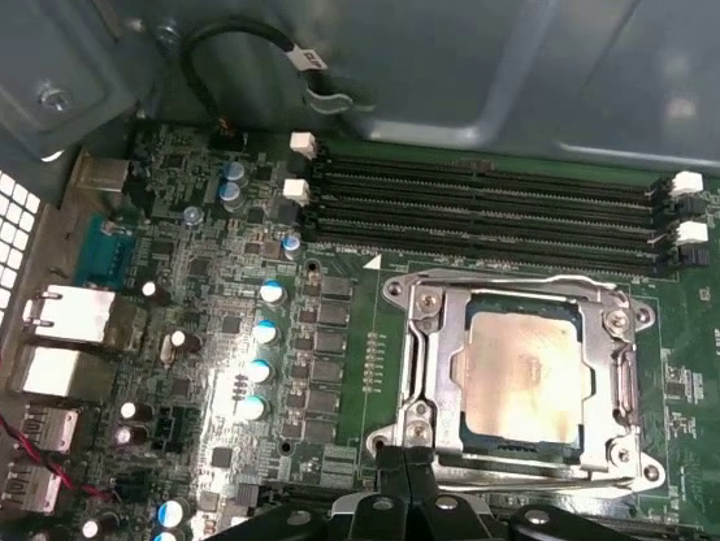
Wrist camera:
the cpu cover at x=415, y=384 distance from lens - 18.0 centimetres
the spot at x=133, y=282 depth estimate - 19.5 centimetres
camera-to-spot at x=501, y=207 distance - 20.1 centimetres
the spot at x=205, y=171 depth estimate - 21.1 centimetres
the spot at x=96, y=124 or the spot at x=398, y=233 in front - The spot at x=96, y=124
